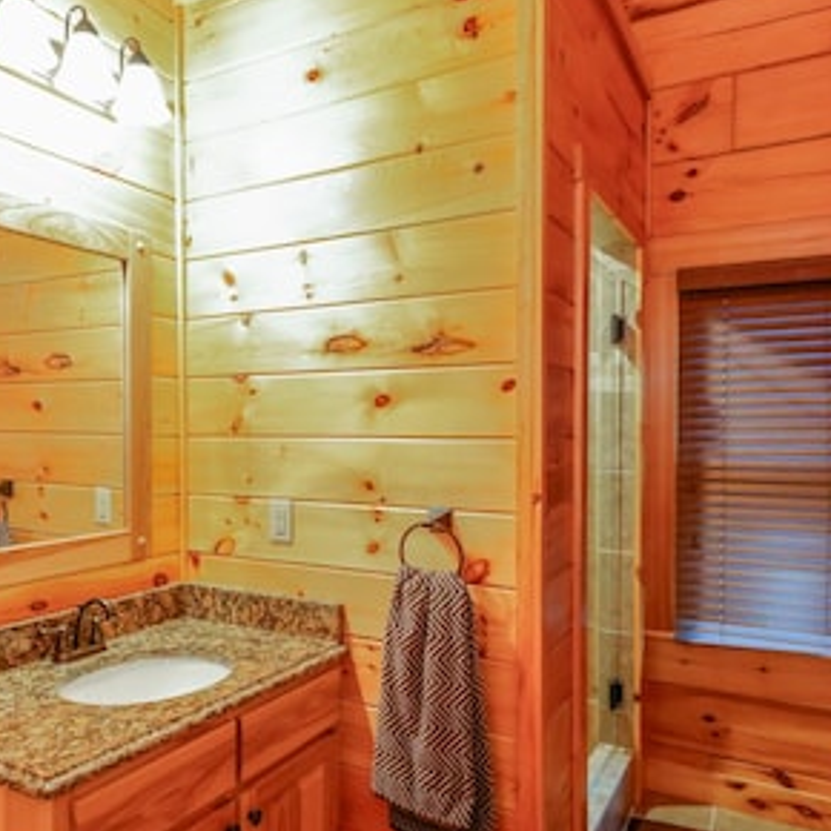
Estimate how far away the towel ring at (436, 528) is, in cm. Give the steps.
Endpoints: (396, 558), (467, 558)
Actual size: about 16.4 cm
Size in the image = 467 - 396 = 71 px
Focal length: about 790 px
Distance = focal length * actual size / size in the image = 790 * 16.4 / 71 = 182.5 cm
